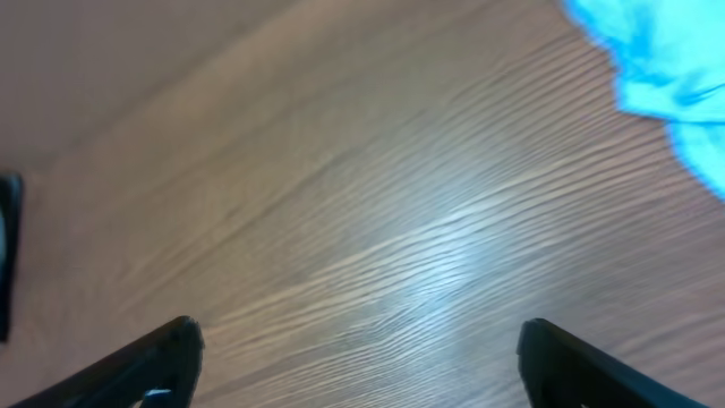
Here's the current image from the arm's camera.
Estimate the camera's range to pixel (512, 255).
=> about 35.2 cm
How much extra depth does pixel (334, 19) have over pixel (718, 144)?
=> about 17.5 cm
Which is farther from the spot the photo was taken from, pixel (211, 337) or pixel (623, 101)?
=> pixel (211, 337)
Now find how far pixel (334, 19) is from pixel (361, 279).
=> about 34.3 cm
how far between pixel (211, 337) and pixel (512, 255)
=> about 35.3 cm
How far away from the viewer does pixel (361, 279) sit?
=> about 39.4 cm
